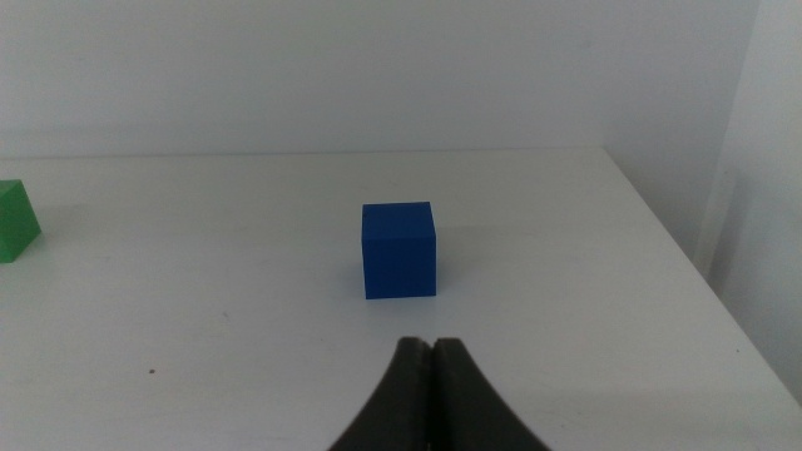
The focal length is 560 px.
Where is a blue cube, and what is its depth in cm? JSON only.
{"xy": [399, 239], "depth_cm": 37.8}
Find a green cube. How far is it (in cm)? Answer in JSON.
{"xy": [20, 229], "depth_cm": 47.5}
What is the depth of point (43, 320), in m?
0.395
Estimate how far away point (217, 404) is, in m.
0.323
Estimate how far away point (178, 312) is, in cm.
39.8
